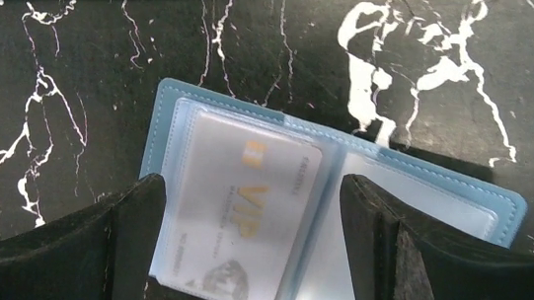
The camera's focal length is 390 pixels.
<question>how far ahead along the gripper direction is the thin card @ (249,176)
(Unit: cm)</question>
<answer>Estimated 1.2 centimetres.</answer>
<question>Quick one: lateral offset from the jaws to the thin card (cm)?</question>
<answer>0.2 centimetres to the left to line up with the thin card.</answer>
